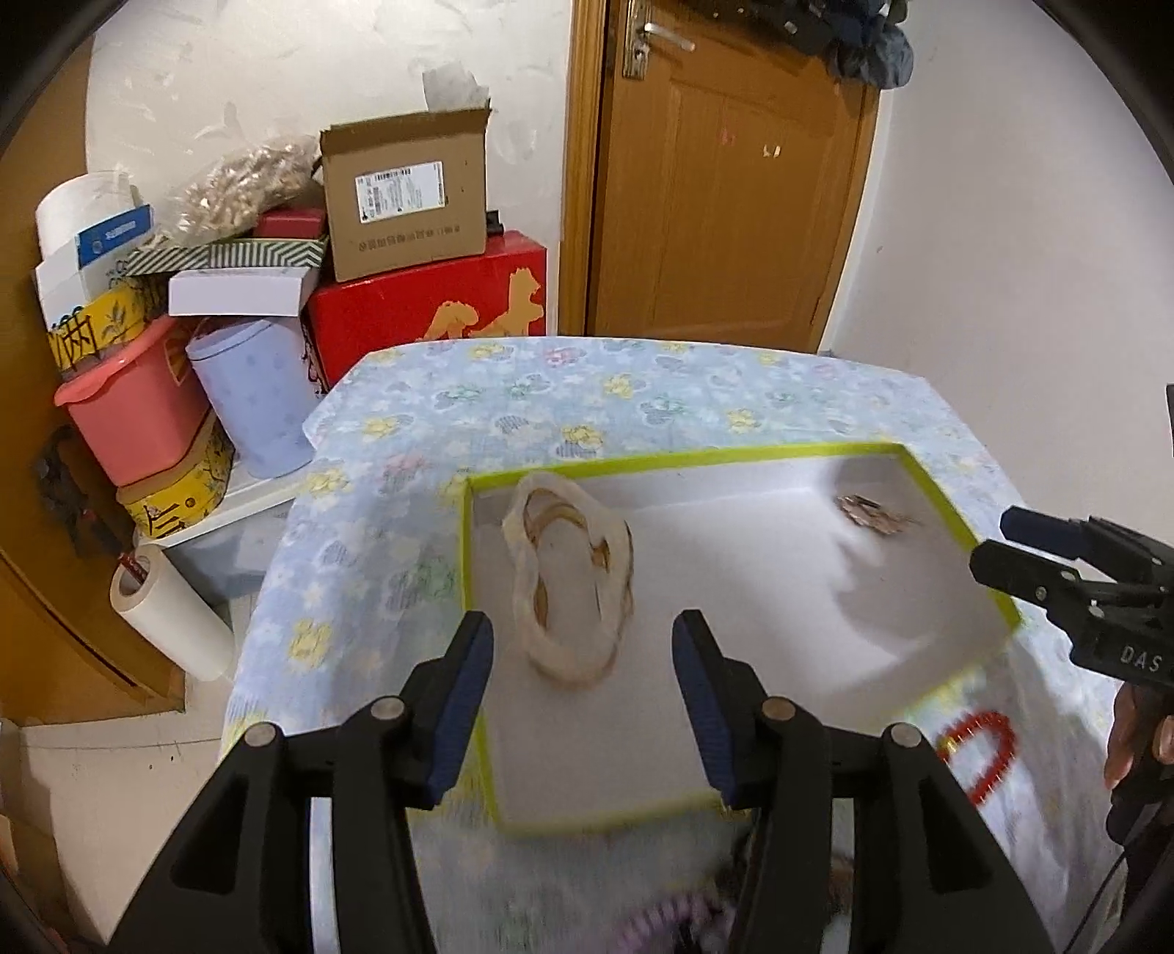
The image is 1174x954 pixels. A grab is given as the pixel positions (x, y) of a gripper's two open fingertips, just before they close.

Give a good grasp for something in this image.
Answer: [[489, 591], [642, 589]]

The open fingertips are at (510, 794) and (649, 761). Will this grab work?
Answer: No

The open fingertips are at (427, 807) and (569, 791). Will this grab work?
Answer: Yes

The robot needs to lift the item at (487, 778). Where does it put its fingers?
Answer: [[458, 787], [531, 778]]

